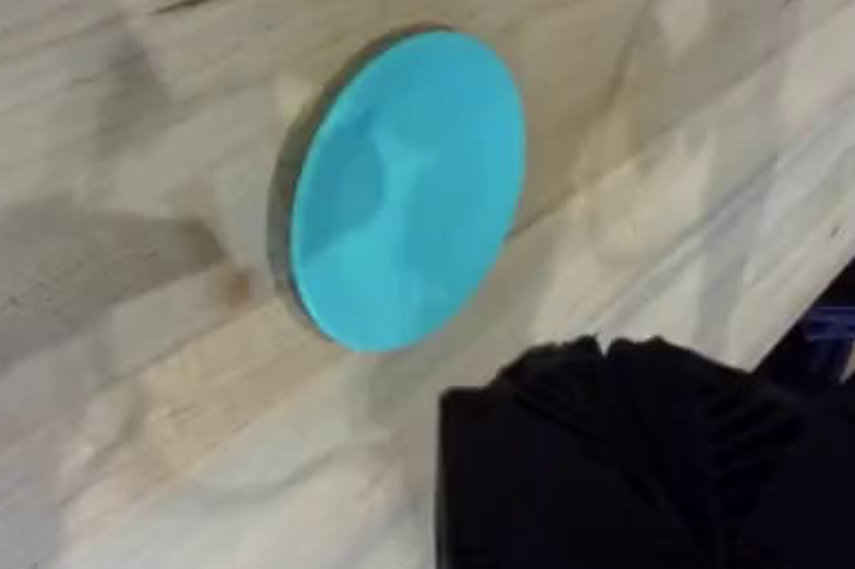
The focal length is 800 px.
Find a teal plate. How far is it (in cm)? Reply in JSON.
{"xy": [413, 166], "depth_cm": 27.4}
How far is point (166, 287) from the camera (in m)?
0.227
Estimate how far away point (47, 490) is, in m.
0.223
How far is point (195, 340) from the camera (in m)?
0.241
